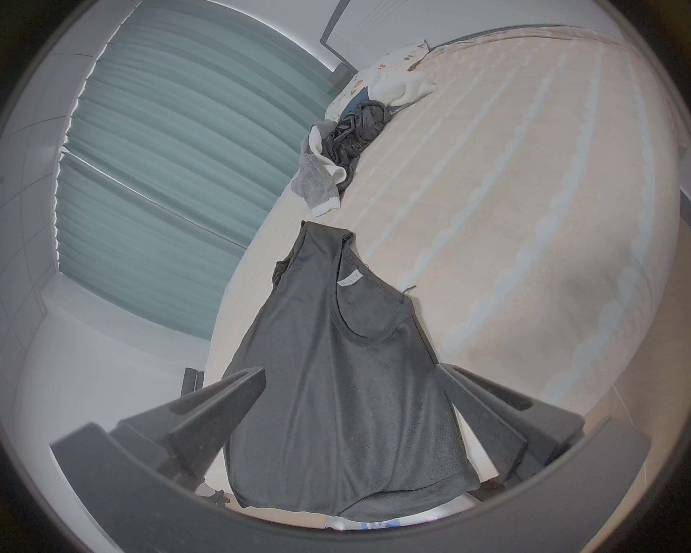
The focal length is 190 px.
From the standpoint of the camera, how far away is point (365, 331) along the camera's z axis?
19.6cm

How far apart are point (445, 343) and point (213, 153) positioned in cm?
184.9

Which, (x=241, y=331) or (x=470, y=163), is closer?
(x=470, y=163)

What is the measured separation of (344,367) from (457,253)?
0.538 feet

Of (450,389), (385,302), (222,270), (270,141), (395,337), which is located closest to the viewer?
(450,389)

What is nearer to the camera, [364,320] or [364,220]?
[364,320]

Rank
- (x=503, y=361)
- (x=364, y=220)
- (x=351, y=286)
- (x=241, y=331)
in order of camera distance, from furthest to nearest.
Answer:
(x=241, y=331) > (x=364, y=220) > (x=351, y=286) > (x=503, y=361)

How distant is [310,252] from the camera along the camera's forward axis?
36.7 cm

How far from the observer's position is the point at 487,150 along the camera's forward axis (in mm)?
161

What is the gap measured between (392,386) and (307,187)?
434 millimetres

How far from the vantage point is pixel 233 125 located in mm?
1069

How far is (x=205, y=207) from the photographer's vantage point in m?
1.369

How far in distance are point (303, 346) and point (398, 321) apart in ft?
0.542

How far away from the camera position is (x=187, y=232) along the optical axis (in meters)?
1.426

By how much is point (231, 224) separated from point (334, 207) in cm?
158.7

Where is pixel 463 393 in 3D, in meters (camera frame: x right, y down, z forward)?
(0.050, 0.049, 0.063)

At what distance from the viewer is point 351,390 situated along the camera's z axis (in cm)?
17.4

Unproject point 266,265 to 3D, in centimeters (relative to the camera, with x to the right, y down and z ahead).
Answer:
(-28.0, -3.8, 63.7)

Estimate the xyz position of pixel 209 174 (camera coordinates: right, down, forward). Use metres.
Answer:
(-1.127, -0.853, 1.227)

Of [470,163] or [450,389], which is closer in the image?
[450,389]

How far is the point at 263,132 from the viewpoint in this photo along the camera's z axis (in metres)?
1.187

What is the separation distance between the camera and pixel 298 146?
1.340 meters

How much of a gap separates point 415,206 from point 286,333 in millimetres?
295
